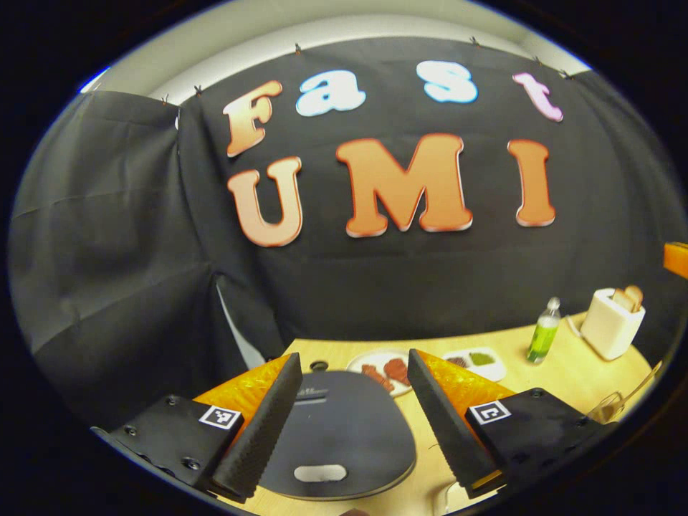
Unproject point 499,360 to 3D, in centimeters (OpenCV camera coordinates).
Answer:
(40.4, 30.2, 44.0)

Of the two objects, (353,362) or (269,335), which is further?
(269,335)

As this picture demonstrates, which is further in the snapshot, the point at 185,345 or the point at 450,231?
the point at 185,345

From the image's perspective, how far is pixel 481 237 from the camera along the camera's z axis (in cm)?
52.7

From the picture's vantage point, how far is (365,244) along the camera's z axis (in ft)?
2.15

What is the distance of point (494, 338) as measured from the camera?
0.55 metres

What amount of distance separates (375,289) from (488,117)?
26.93 inches

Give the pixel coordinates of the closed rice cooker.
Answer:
(340, 436)

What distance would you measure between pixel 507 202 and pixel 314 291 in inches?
26.59

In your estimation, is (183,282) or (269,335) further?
(269,335)

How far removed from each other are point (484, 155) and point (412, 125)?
0.22 metres

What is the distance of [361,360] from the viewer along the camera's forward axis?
58.1 centimetres

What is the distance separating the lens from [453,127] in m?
0.48

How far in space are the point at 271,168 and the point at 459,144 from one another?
0.59 metres

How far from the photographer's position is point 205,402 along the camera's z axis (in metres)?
0.07

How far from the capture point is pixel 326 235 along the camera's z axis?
694 millimetres

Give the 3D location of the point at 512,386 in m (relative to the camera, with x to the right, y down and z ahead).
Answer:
(0.390, 0.338, 0.338)

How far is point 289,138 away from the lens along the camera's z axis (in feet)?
2.13
